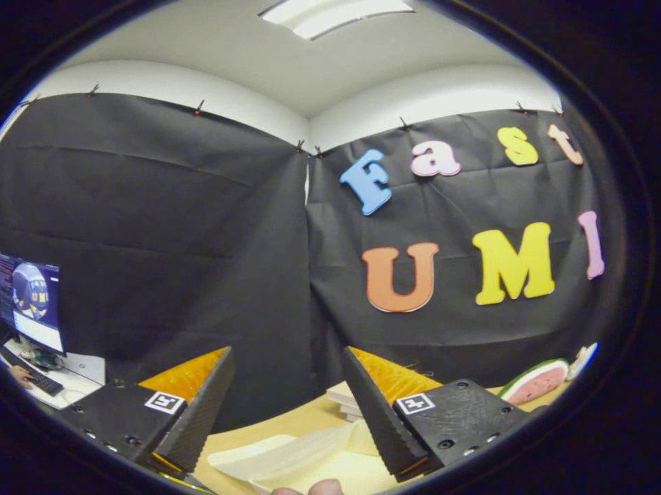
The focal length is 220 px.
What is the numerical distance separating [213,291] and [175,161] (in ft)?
2.039

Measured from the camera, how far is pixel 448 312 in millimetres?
747

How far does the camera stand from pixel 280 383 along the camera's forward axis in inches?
32.15

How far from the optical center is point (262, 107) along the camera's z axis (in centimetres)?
147.6

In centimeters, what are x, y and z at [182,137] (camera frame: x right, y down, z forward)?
(-58.3, -53.2, 64.6)

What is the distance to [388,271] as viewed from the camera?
3.071 feet

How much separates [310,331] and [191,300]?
57.6cm

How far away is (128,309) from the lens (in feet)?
1.685

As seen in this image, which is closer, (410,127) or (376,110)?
(410,127)

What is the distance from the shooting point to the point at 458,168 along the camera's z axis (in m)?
0.821

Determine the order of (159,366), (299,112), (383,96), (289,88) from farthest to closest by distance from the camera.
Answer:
(299,112), (289,88), (383,96), (159,366)

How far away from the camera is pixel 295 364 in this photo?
89.8cm

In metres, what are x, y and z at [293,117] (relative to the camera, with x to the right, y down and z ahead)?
(-0.294, -1.422, 1.746)

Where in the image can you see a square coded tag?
(165, 402)

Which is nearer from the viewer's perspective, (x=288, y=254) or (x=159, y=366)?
(x=159, y=366)

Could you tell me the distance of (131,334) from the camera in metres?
0.505

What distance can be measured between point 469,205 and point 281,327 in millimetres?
1017

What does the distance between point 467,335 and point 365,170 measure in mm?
1010
